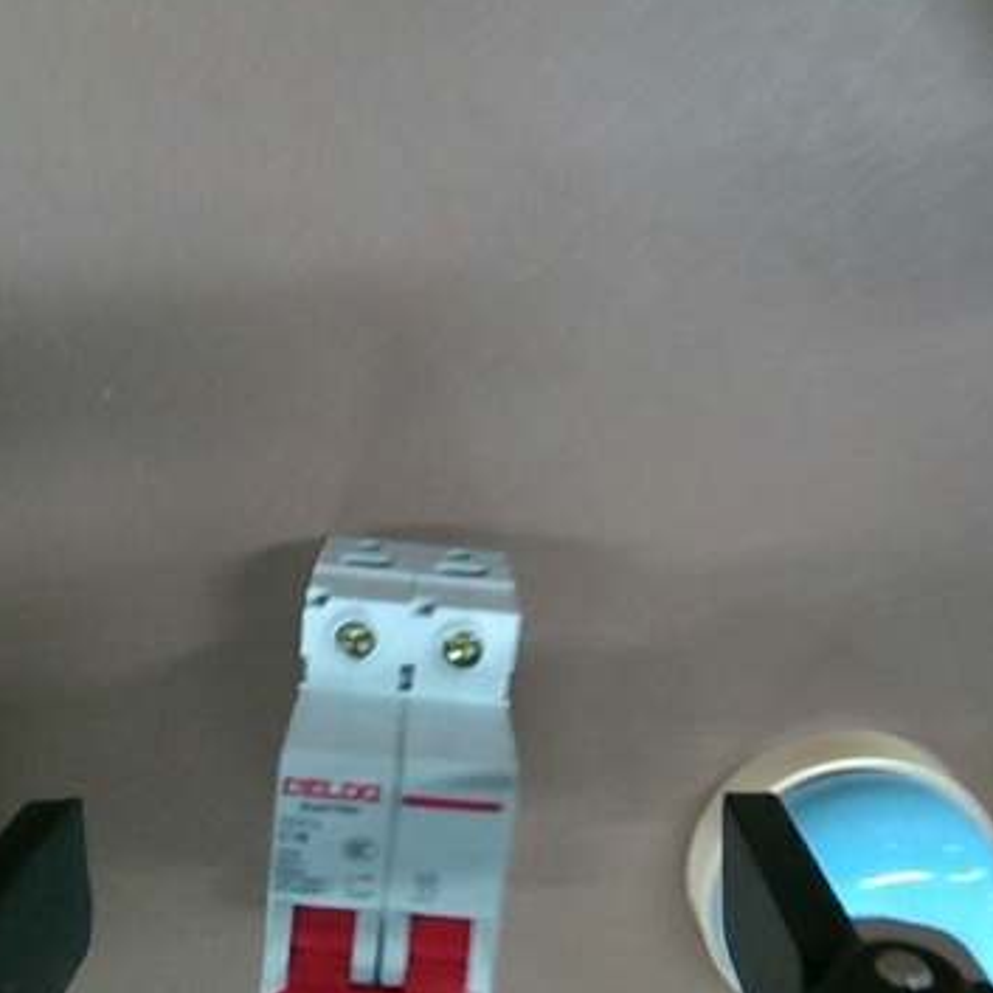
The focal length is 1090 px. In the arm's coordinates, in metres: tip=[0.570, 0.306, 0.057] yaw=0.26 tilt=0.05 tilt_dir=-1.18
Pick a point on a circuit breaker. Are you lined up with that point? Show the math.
Circuit breaker: pixel (395, 828)
Where the gripper would land: (404, 817)
Gap right in the image: about -0.001 m
Gap up in the image: about -0.001 m
Image right, in the arm's axes = (cos(yaw), sin(yaw)) = (cos(0.26), sin(0.26)) = (0.966, 0.257)
Image up, in the arm's axes = (-sin(yaw), cos(yaw)) = (-0.257, 0.966)
Move = gap right * image right + gap up * image up = -0.001 * (0.966, 0.257) + (-0.001) * (-0.257, 0.966) = (-0.001, -0.001) m
Goal = tip + move = (0.570, 0.306) + (-0.001, -0.001) = (0.569, 0.305) m
Distance to move = sqrt((-0.001)^2 + (-0.001)^2) = 0.001 m
Lined up (within 0.02 m)? 0.001 < 0.02, so yes
